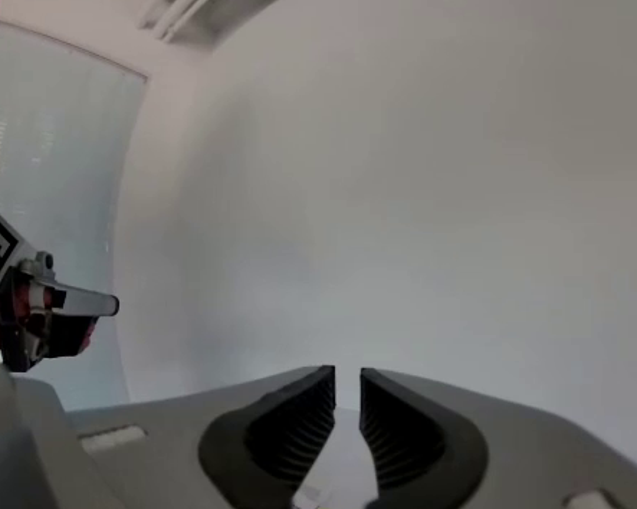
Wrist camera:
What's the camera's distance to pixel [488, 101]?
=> Approximately 32.1 cm.
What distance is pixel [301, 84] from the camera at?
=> Approximately 60.7 cm.
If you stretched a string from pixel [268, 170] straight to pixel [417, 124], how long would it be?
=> Approximately 43.9 cm.
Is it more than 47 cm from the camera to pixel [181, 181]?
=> Yep.
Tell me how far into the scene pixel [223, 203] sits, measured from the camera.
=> Approximately 76.0 cm.
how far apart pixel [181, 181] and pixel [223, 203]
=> Approximately 39.9 cm.
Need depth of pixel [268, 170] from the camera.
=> Approximately 64.8 cm.
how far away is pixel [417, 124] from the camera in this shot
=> Approximately 41.0 cm.
